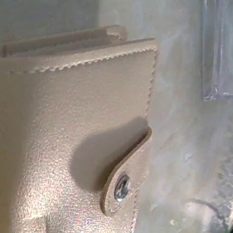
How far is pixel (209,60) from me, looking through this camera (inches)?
9.4 in.
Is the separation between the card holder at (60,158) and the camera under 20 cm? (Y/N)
Y.
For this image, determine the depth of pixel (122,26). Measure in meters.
0.144 m.
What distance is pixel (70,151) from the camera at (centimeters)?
9.7 cm.
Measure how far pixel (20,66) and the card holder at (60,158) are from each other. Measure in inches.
1.2 in.
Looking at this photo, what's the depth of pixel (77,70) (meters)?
0.091 m.
